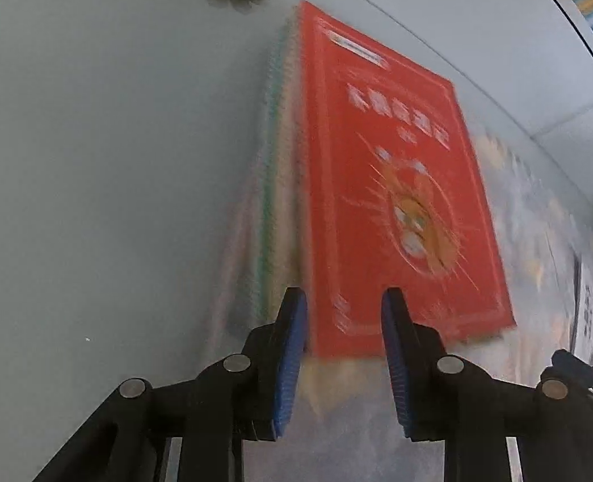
**Question:** Distance from the red book near (391, 182) to pixel (427, 57)?
**Answer:** around 10.0 inches

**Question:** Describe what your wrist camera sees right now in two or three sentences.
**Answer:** A red book with pale lettering and a yellowish cartoon figure on its cover lies on top of what looks like a small stack of books, next to a plain grey surface. My two dark gripper fingers reach in from the bottom of the view. The image is somewhat blurry, and there is a pale, patterned area on the right.

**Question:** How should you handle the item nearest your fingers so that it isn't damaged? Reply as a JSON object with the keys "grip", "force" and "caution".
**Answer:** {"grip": "close the fingers on opposite faces near an edge, if there is room to get a finger underneath", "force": "firm enough to stop slipping, but gentle enough not to dent or crease the cover", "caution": "keep it closed and avoid dragging along anything lying beneath it"}

**Question:** Checking: how far is the red book near (391, 182) from my camera right now?
**Answer:** around 7.3 inches

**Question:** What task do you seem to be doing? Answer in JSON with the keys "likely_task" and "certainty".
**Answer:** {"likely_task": "approaching a book to pick it up, or having just put it down", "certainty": "moderate, since a single image doesn't show which way the gripper is moving"}

